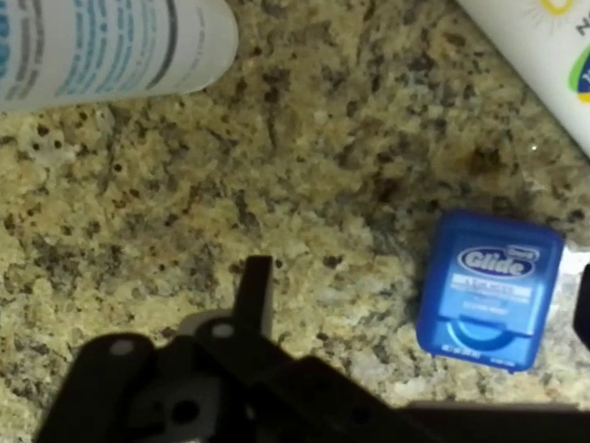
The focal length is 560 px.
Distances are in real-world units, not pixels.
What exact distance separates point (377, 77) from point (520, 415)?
12.9cm

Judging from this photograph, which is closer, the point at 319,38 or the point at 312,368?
the point at 312,368

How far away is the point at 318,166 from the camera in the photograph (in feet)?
0.668

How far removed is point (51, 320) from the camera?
24.6 cm

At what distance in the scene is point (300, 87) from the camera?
19.9 cm

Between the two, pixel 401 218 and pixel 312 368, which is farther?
pixel 401 218

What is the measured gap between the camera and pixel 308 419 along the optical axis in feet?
0.276

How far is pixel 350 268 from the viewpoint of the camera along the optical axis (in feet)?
0.688

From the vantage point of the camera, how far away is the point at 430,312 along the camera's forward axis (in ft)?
0.612

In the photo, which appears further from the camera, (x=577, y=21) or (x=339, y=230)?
(x=339, y=230)

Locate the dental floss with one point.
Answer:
(492, 293)

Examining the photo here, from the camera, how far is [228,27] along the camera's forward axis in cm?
18.7

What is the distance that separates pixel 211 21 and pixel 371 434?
131mm

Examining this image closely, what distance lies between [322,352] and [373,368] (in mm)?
21

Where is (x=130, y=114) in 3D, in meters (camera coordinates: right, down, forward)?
(-0.062, -0.041, 0.216)

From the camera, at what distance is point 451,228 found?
18.1 cm

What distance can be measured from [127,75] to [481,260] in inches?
4.65

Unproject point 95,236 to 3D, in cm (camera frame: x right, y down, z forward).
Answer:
(-8.0, 0.6, 23.1)
